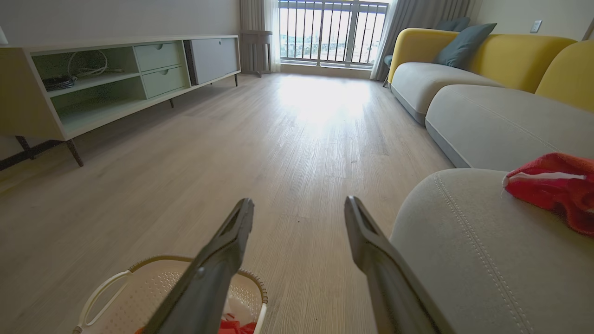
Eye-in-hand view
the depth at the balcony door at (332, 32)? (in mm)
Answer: 3494 mm
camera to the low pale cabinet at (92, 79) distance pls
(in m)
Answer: 1.124 m
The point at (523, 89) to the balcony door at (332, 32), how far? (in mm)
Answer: 2759 mm
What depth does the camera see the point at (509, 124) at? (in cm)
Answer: 80.5 cm
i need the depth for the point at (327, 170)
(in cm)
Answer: 112.2 cm
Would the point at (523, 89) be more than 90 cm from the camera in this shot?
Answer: yep
